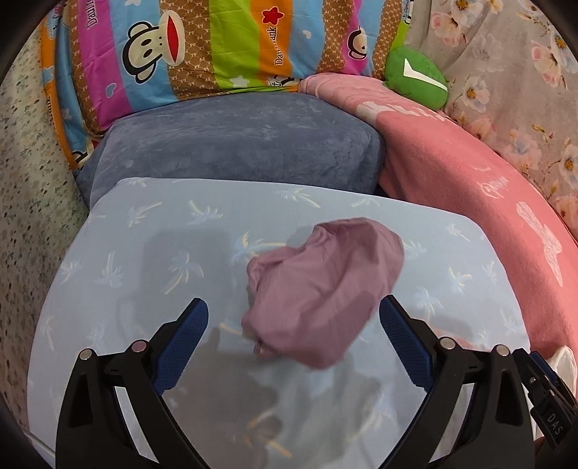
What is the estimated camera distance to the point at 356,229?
0.540 ft

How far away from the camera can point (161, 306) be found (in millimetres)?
167

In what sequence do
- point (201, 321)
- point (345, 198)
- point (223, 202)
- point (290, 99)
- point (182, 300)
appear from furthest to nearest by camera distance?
point (290, 99)
point (345, 198)
point (223, 202)
point (182, 300)
point (201, 321)

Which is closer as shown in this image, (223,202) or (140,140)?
(223,202)

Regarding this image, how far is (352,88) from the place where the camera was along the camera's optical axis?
2.042 feet

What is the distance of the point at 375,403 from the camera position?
132 millimetres

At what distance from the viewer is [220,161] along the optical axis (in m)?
0.360

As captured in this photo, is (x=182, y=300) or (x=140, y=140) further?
(x=140, y=140)

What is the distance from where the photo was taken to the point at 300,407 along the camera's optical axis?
0.424ft

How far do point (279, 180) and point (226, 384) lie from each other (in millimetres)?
382

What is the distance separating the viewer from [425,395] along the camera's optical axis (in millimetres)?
134

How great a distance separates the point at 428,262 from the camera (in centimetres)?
23.5

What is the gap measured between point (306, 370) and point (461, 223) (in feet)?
1.136

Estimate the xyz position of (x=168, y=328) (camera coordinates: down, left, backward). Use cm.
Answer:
(4.0, 5.4, -7.9)

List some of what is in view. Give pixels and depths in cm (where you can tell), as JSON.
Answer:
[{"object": "grey-blue cushion", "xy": [235, 144], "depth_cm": 38.1}, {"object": "striped monkey-print pillow", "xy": [198, 47]}, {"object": "crumpled purple cloth", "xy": [325, 284], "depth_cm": 13.2}, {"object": "light blue palm-print pillow", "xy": [162, 252], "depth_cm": 20.4}]

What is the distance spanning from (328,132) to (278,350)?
0.487 meters

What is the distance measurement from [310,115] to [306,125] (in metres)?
0.073

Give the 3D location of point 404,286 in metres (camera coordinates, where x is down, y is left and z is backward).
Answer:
(0.053, -0.116, -0.209)
